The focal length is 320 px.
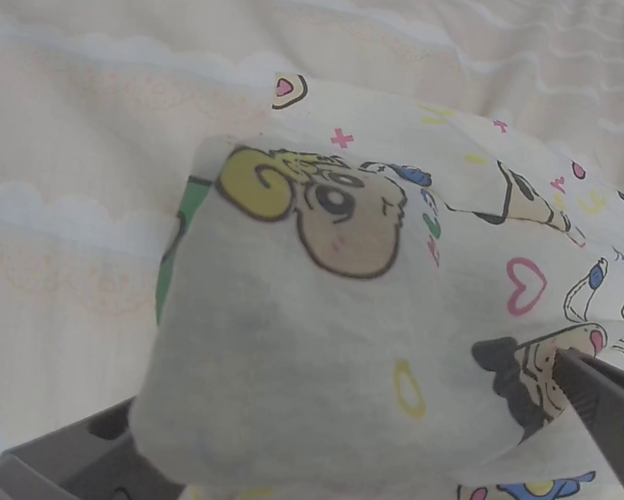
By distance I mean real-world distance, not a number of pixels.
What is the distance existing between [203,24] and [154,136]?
6.6 centimetres

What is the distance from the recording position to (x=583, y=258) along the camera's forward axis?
11.4cm

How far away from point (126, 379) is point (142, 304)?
0.075 ft

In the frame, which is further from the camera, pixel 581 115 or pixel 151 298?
pixel 581 115

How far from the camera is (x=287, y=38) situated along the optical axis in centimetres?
13.9

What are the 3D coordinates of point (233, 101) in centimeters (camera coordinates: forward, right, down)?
(12.3, -3.4, -5.8)

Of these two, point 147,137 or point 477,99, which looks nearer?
point 147,137

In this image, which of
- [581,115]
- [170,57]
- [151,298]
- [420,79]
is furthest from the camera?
[581,115]

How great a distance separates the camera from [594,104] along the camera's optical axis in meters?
0.193

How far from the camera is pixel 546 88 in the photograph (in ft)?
0.592

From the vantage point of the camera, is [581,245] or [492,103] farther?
[492,103]

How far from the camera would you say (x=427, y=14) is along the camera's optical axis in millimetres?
173

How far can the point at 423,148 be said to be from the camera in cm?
11.6

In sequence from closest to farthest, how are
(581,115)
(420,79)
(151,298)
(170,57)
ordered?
1. (151,298)
2. (170,57)
3. (420,79)
4. (581,115)

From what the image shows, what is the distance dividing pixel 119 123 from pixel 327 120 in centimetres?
8.1

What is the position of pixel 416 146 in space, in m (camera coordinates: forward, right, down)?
(0.117, 0.040, -0.040)

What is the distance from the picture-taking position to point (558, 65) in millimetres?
198

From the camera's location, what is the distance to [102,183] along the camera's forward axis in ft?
0.349

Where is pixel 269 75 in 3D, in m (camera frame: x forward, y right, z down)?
(0.130, -0.021, -0.074)

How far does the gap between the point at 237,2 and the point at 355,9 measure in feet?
0.226

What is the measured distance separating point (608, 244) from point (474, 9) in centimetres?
21.0

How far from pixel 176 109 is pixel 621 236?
0.230 metres

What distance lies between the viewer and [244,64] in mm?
129
